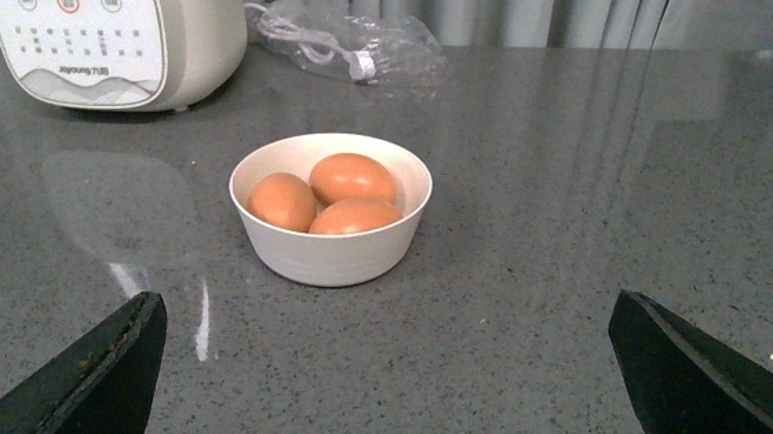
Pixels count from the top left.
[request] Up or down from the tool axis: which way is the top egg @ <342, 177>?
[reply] down
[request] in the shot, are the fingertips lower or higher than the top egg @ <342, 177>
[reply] lower
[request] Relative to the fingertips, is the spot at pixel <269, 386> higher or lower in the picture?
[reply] lower
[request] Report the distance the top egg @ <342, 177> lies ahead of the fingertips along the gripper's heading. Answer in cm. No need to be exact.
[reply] approximately 22 cm
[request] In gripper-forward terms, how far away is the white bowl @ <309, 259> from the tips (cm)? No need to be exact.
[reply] approximately 16 cm
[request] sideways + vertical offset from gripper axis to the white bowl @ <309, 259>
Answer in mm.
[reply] 22 mm left, then 110 mm down
